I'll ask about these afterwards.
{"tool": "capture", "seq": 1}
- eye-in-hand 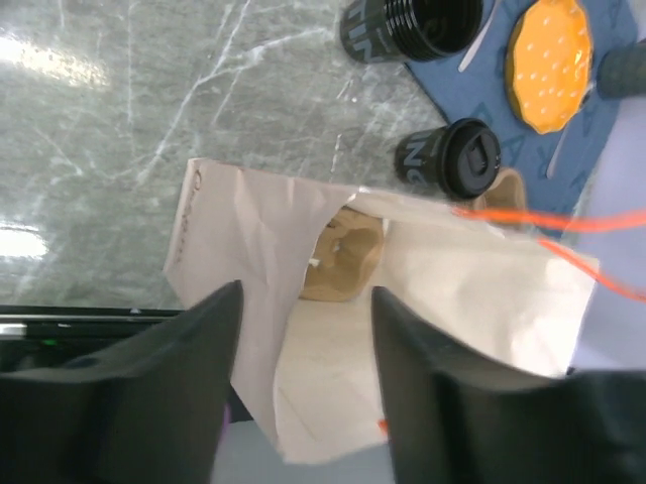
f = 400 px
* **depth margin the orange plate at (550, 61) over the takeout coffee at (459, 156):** 196 mm
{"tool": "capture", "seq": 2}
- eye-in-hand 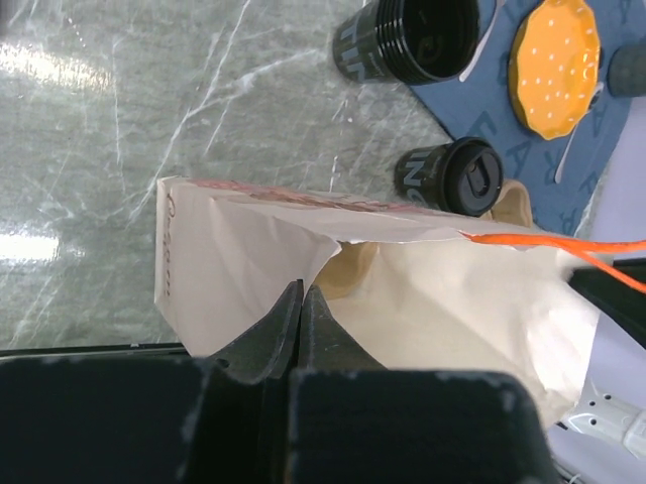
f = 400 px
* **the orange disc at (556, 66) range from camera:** 577 mm
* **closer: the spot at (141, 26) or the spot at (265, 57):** the spot at (141, 26)
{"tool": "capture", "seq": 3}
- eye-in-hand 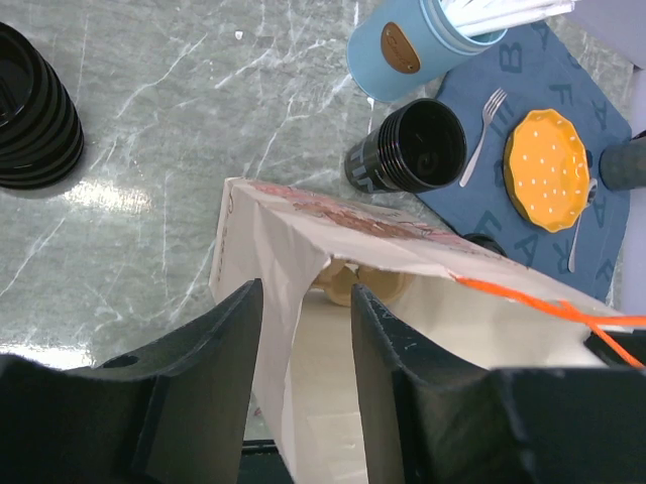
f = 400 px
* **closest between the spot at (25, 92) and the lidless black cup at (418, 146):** the spot at (25, 92)
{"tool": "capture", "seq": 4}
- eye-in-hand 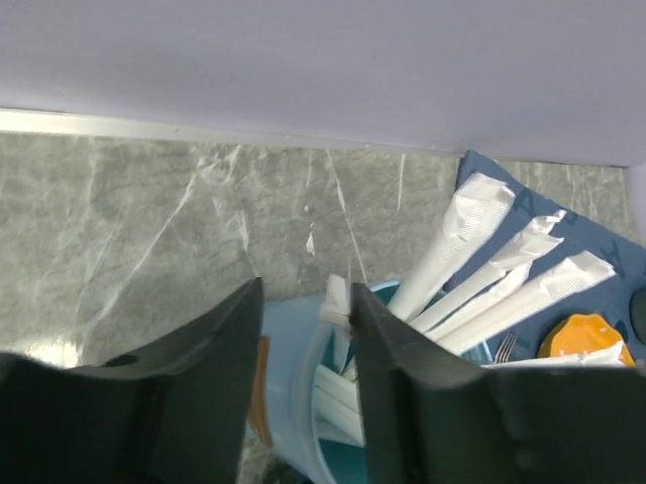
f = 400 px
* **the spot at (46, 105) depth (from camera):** 260 mm
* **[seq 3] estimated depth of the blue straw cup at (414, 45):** 402 mm
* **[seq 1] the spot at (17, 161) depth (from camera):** 305 mm
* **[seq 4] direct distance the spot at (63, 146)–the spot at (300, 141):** 184 mm
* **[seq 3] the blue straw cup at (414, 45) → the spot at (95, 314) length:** 407 mm
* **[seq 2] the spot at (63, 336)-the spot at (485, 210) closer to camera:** the spot at (63, 336)
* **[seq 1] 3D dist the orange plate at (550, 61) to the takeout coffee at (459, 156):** 343 mm
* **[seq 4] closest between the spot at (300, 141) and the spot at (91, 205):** the spot at (91, 205)
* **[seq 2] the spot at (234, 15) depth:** 354 mm
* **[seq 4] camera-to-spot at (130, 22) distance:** 200 mm
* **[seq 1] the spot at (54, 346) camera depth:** 330 mm
